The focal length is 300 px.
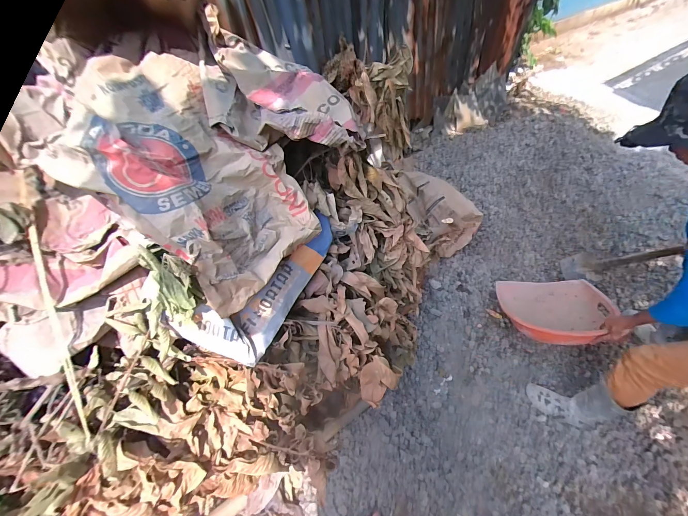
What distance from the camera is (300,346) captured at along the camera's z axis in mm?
890

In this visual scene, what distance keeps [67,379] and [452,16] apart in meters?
2.624

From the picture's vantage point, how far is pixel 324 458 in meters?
0.773

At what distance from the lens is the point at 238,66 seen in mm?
769

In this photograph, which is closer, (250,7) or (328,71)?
(250,7)

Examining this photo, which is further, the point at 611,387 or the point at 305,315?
the point at 611,387

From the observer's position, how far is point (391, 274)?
1061 millimetres

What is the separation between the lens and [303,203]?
2.477ft

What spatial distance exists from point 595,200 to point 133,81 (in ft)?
6.998

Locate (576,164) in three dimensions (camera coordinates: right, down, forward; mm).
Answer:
(1319, -530, 1705)

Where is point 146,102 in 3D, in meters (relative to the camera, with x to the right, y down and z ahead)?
(-0.421, -0.332, 0.641)

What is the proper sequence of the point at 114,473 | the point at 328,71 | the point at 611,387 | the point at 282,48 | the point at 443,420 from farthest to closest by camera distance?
the point at 328,71
the point at 282,48
the point at 443,420
the point at 611,387
the point at 114,473

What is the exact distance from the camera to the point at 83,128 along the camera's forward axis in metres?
0.567

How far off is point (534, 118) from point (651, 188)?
84.9 cm

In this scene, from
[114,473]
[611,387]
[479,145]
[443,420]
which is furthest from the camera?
[479,145]

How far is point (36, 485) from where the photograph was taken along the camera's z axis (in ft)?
1.973

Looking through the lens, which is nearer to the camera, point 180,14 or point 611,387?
point 180,14

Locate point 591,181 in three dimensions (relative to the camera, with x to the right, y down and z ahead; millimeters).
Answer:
(1391, -428, 1686)

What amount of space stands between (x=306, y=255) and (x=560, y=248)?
158.8cm

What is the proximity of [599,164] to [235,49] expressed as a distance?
2048 millimetres

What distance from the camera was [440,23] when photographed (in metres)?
1.884

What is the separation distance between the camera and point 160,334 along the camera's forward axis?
2.246ft

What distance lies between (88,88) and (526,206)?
1.922m
